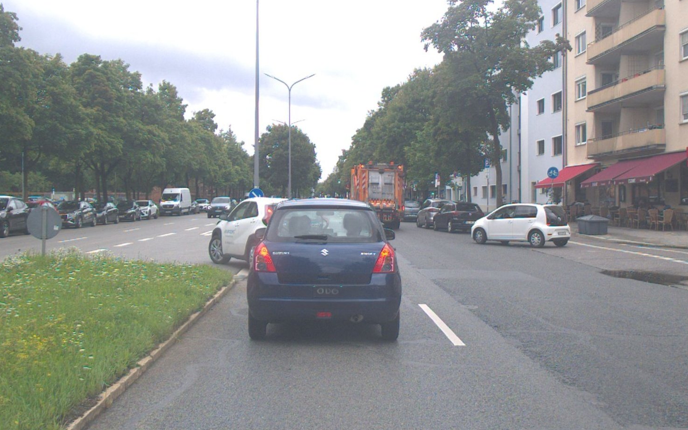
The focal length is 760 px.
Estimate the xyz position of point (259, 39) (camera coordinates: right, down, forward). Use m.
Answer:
(-3.23, -6.39, 28.83)

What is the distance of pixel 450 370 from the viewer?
22.2 ft

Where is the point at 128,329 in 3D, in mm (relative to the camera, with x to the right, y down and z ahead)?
(-2059, 1040, 7263)

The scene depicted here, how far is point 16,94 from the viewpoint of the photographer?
1339 inches

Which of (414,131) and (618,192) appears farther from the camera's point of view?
(414,131)

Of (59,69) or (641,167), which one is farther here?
(59,69)

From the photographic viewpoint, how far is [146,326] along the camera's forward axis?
752cm

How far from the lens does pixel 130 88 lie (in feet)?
194

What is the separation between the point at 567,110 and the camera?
50049 mm

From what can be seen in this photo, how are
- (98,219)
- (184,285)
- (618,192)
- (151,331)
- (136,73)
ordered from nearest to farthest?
1. (151,331)
2. (184,285)
3. (618,192)
4. (98,219)
5. (136,73)

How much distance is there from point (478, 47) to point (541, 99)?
2205 centimetres

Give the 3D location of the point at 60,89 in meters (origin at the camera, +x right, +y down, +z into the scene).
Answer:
(-16.06, -6.78, 42.86)

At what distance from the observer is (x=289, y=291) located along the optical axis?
783 cm

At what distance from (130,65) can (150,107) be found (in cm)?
358

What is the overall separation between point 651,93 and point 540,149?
1917cm

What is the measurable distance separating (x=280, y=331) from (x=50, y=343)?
2.62 metres

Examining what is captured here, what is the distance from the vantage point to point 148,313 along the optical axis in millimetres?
7887

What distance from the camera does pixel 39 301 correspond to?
28.3 feet

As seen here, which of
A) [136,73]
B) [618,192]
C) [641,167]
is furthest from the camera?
[136,73]

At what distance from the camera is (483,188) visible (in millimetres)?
73862

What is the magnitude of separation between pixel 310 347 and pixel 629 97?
35.7m

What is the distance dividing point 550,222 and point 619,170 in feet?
48.4

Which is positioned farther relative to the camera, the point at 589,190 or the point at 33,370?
the point at 589,190
